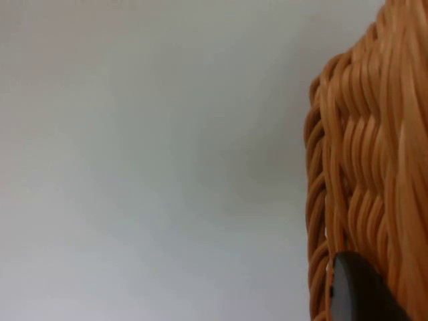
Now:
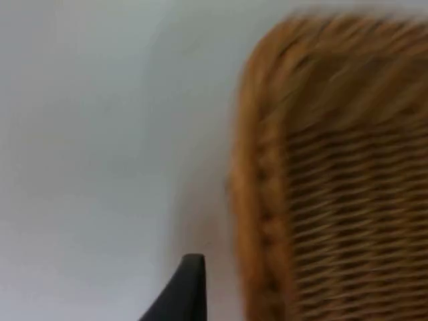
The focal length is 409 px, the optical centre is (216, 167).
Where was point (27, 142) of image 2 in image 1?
[186, 164]
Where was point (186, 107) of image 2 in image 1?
[274, 162]
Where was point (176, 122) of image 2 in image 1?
[266, 170]
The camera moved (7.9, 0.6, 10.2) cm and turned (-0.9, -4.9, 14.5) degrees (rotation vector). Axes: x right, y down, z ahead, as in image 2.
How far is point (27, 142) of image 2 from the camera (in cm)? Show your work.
Same point in image 1: (186, 164)
Lens distortion: small
Without the rotation = (186, 164) rotated by (0.9, 4.9, -14.5) degrees = (220, 161)
Disparity in x = 220 - 27 = 193 px
Pixels from centre = 220 - 216 = 4 px
Depth = (focal length * move right - pixels from centre * move ahead) / disparity = (409 * 7.9 - 4 * 10.2) / 193 = (3231.1 - 40.8) / 193 = 3190.3 / 193 = 16.5 cm
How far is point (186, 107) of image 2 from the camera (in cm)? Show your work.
Same point in image 1: (274, 162)
Lens distortion: small
Without the rotation = (274, 162) rotated by (0.9, 4.9, -14.5) degrees = (306, 136)
Disparity in x = 306 - 186 = 120 px
Pixels from centre = 306 - 216 = 90 px
Depth = (focal length * move right - pixels from centre * move ahead) / disparity = (409 * 7.9 - 90 * 10.2) / 120 = (3231.1 - 918) / 120 = 2313.1 / 120 = 19.3 cm
